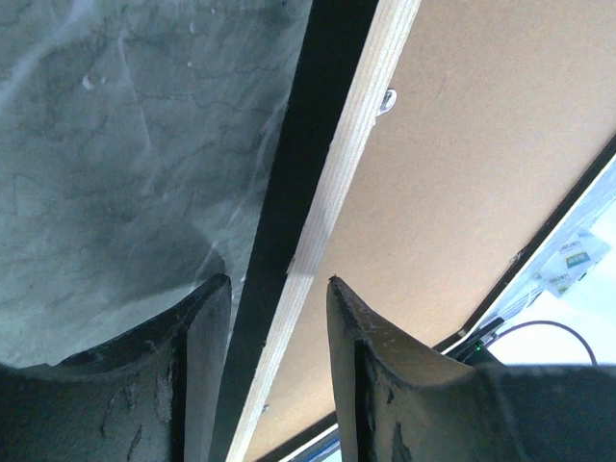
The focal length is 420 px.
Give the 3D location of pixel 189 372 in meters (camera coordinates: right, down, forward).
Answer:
(-0.025, 0.029, 0.085)

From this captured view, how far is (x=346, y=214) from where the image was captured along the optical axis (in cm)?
16.5

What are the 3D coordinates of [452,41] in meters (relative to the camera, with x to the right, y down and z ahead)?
(0.047, -0.061, 0.136)

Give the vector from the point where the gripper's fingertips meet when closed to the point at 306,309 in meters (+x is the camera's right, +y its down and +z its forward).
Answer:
(0.010, 0.020, 0.054)

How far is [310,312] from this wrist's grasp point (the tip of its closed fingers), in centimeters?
6.4

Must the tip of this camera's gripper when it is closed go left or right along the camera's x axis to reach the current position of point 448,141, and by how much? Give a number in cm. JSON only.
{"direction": "right", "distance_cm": 7.0}

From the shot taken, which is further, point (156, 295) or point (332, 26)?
point (156, 295)

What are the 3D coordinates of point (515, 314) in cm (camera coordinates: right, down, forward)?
(38.1, 15.3, 77.1)

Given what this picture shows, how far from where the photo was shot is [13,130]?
0.263ft

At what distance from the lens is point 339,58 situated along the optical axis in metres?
0.104

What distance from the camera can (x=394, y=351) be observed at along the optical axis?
0.081m

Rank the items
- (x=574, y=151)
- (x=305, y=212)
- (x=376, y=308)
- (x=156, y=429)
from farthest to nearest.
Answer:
(x=574, y=151), (x=376, y=308), (x=305, y=212), (x=156, y=429)

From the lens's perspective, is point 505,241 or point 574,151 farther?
point 505,241

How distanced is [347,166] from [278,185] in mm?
24

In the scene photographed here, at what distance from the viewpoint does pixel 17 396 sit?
38 millimetres

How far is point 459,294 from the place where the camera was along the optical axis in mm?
375

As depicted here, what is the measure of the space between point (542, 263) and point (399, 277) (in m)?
0.451

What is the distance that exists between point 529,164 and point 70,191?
10.14 inches

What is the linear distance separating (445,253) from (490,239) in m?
0.066

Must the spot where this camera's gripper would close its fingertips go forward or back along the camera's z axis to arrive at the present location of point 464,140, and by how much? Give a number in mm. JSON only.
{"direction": "forward", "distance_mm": 37}

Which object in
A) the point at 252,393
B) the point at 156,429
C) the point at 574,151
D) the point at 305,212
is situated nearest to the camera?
the point at 156,429

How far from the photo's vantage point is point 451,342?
46.2 centimetres

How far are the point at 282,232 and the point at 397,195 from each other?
0.220 feet

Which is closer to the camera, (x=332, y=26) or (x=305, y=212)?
(x=332, y=26)

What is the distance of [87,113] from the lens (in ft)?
0.284

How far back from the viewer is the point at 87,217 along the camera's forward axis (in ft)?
0.337

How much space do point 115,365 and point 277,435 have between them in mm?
286
